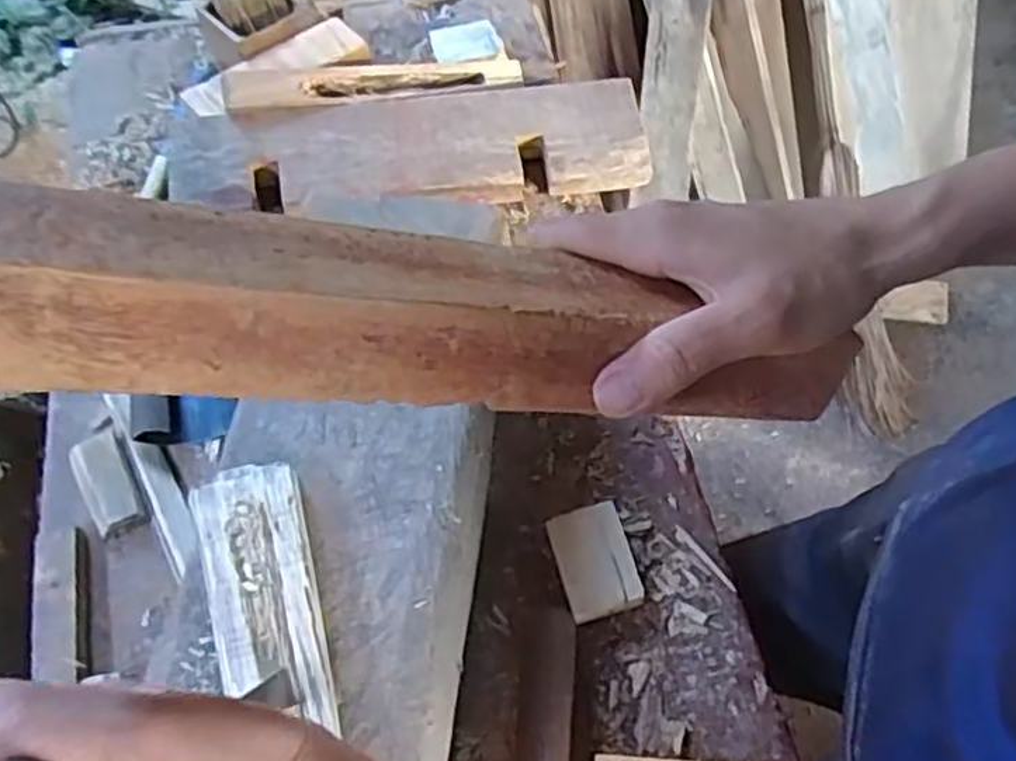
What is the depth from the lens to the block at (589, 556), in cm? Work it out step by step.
Opposite edges: (576, 509), (612, 617)
Actual size across the view ≈ 8.1 cm
Size in pixels = √((612 − 576)² + (617 − 509)²) = 114 px
Focal length ≈ 850 px
Depth = focal length × actual size ÷ size in pixels = 850 × 8.1 ÷ 114 = 60.4 cm
